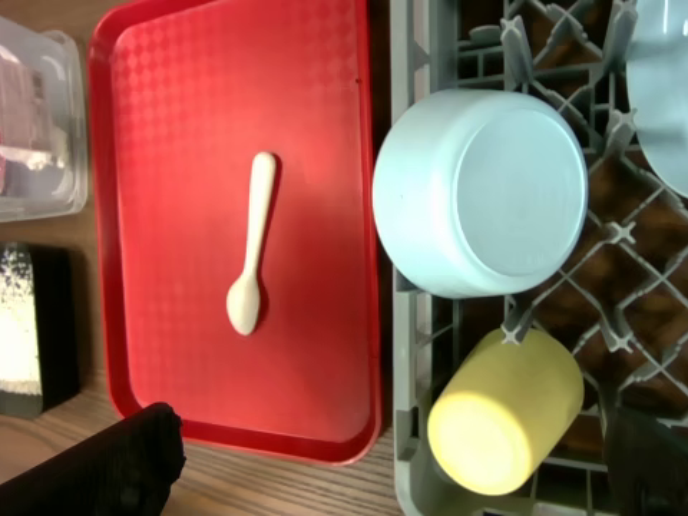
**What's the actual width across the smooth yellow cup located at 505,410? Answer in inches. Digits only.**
2.4

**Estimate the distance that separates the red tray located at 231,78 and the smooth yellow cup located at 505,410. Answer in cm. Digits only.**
35.1

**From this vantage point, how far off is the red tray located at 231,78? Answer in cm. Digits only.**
40.5

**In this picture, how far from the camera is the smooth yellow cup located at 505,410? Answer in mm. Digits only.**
226

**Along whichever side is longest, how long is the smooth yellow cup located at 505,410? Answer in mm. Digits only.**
100

